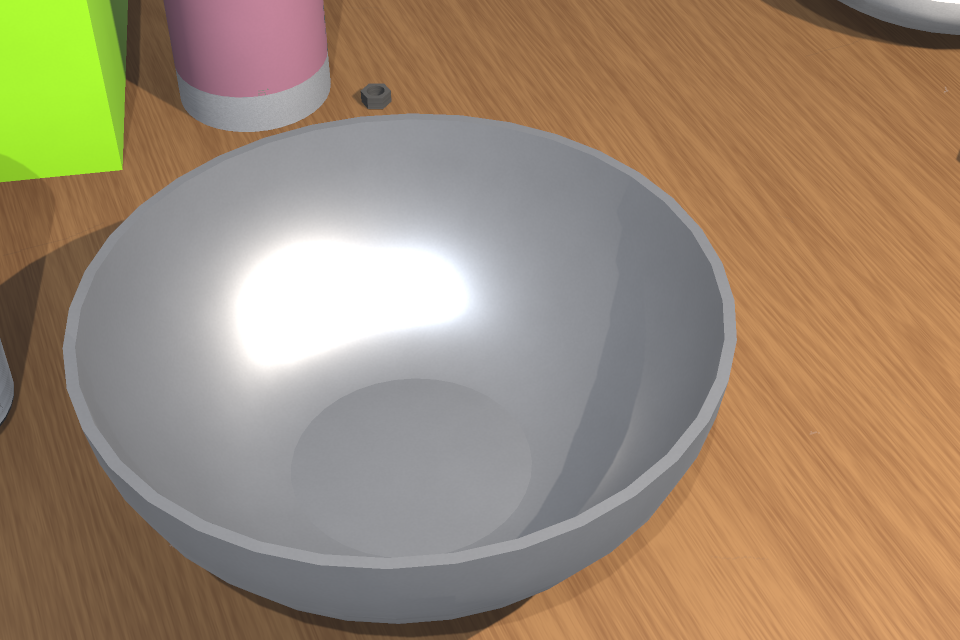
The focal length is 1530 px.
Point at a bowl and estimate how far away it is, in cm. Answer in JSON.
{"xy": [401, 362], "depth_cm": 45.4}
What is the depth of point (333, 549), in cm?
40.3
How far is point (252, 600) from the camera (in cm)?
39.7
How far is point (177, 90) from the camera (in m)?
0.57
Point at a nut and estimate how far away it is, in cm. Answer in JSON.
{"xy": [376, 96], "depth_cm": 55.8}
